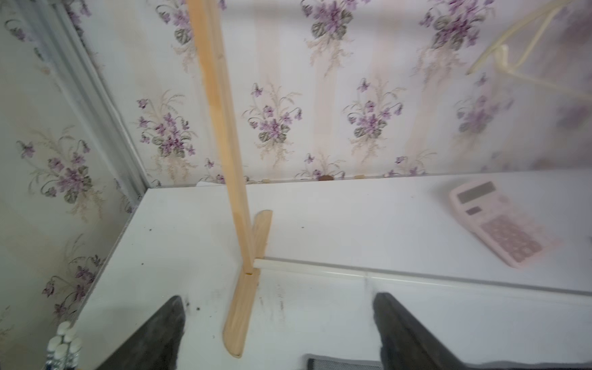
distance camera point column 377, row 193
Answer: 50.9 centimetres.
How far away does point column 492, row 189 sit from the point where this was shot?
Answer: 47.5 centimetres.
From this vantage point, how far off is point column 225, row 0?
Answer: 34.8 centimetres.
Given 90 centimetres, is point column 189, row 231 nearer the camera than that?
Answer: Yes.
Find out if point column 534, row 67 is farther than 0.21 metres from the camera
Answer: Yes.
